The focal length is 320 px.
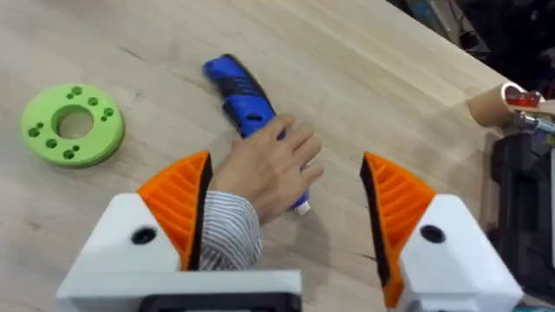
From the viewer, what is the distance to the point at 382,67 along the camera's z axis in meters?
0.401

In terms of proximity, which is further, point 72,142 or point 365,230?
point 365,230

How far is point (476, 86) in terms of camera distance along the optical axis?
18.24 inches

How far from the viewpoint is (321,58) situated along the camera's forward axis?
1.212 feet

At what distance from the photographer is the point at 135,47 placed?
303mm

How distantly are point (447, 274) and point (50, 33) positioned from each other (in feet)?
1.121

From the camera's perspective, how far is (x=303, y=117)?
0.386 meters

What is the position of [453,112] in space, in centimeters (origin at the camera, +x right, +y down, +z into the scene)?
(25.3, -5.8, 46.4)

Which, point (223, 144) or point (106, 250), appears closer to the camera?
point (106, 250)

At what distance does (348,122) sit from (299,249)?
0.189 meters

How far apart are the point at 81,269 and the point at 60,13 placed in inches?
10.48

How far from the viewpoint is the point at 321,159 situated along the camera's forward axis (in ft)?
1.354

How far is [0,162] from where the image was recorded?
29.5 centimetres

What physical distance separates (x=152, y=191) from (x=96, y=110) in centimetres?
18.9

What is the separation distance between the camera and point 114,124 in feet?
0.968

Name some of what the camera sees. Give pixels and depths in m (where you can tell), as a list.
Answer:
- blue screwdriver (238, 91): 0.322 m
- lime-green ring (72, 134)

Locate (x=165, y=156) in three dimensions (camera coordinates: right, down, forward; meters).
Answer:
(-0.126, 0.005, 0.344)
